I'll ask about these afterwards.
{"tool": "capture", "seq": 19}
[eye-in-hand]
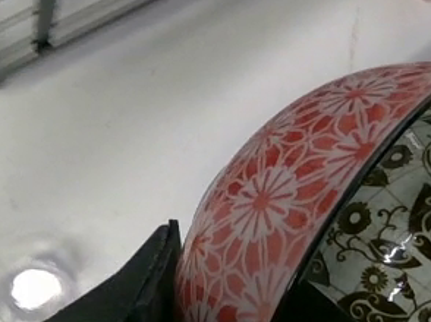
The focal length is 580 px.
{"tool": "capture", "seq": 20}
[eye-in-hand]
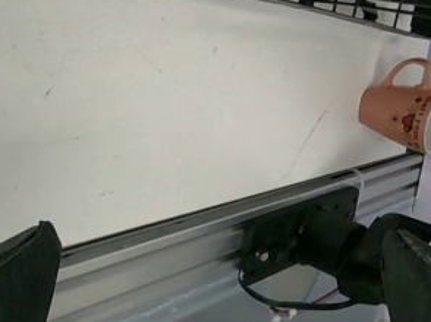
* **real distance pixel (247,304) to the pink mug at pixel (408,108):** 26.5 cm
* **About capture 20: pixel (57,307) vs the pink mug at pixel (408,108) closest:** pixel (57,307)
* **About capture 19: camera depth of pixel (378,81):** 11.0 cm
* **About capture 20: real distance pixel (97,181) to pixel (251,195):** 18.3 cm
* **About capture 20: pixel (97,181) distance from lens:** 40.9 cm
